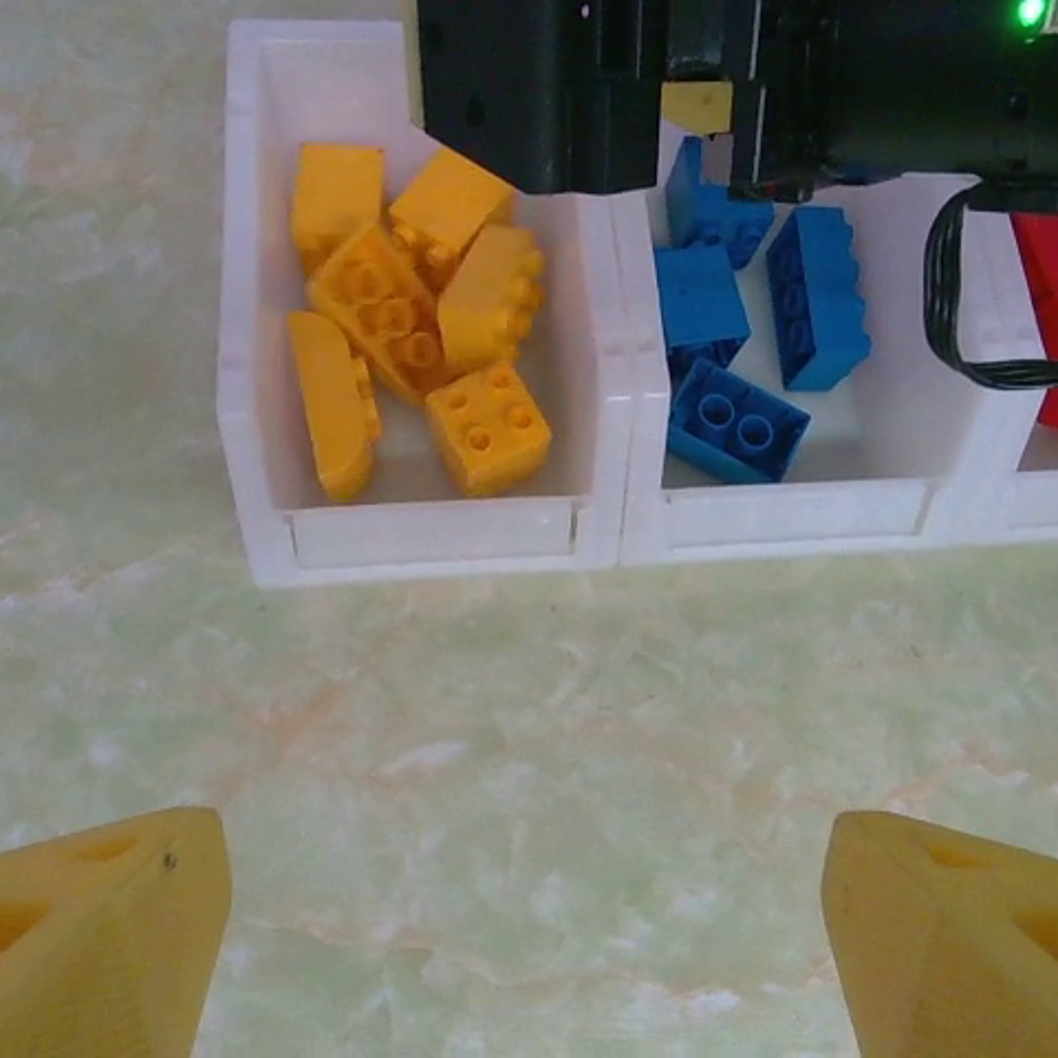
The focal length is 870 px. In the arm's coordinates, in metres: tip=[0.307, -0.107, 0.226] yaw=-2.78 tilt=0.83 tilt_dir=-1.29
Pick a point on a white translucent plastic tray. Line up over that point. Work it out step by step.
White translucent plastic tray: pixel (439, 536)
Spot straight below the gripper: (468, 809)
Gap right in the image ≈ -0.014 m
Gap up in the image ≈ 0.084 m
Image right, in the arm's axes = (cos(yaw), sin(yaw)) = (cos(-2.78), sin(-2.78)) = (-0.935, -0.354)
Image up, in the arm's axes = (-sin(yaw), cos(yaw)) = (0.354, -0.935)
Move = gap right * image right + gap up * image up = -0.014 * (-0.935, -0.354) + 0.084 * (0.354, -0.935) = (0.043, -0.074) m
New position = tip + move = (0.307, -0.107) + (0.043, -0.074) = (0.350, -0.181) m
Distance to move = sqrt(0.043^2 + (-0.074)^2) = 0.086 m
Lined up before the move (within 0.02 m)? 0.086 >= 0.02, so no
